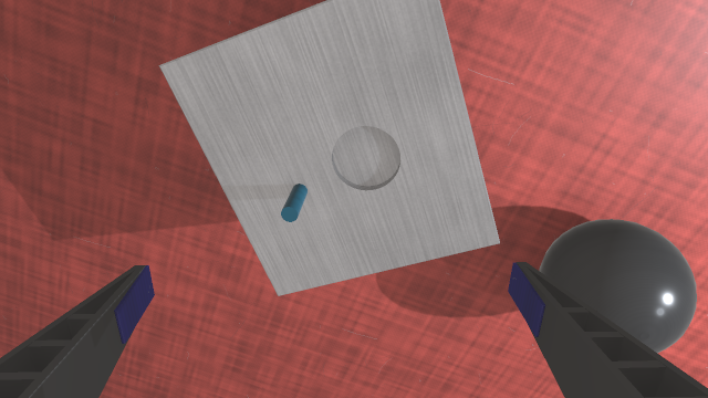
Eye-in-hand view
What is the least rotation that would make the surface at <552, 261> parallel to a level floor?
Around 87 deg

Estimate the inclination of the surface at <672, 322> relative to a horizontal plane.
Around 23 deg

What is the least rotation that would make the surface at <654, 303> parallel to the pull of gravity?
Around 66 deg

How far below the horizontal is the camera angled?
Around 63 deg

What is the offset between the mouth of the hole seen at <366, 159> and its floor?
Around 0.4 centimeters

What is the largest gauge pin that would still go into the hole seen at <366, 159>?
Around 2.4 centimeters

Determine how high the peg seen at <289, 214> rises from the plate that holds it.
Around 1.8 centimeters

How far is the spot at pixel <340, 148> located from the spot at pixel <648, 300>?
Around 14.3 centimeters

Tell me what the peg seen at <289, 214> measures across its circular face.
Around 0.6 centimeters

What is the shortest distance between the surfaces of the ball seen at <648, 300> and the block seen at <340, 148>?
Around 4.9 centimeters

